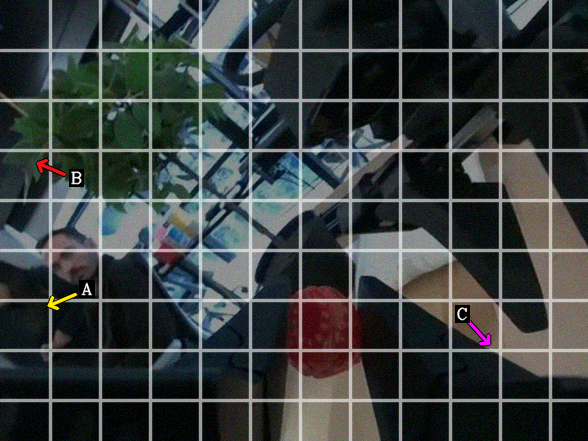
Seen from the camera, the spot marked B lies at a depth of 0.40m.
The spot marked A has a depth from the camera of 2.04m.
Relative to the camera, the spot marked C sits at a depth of 0.31m.
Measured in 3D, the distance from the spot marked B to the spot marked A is 2.00m.
